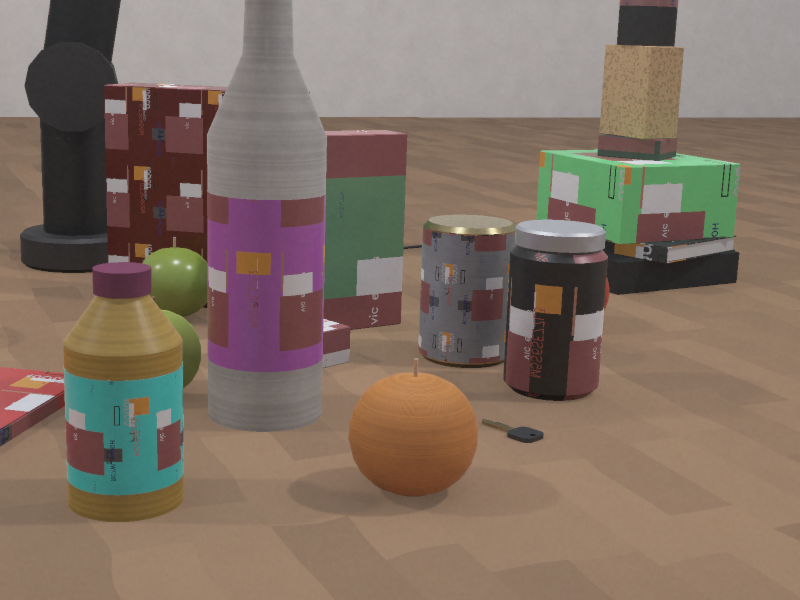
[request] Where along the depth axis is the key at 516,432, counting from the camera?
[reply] ~0.765 metres.
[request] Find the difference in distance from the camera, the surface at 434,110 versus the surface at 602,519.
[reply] ~2.868 metres.
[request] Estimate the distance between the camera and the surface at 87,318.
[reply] ~0.608 metres.
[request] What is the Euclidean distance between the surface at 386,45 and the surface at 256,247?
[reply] ~2.760 metres.
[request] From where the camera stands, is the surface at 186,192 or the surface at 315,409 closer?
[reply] The surface at 315,409.
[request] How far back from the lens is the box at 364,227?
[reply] ~1.005 metres.
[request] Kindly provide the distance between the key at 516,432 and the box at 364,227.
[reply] ~0.301 metres.
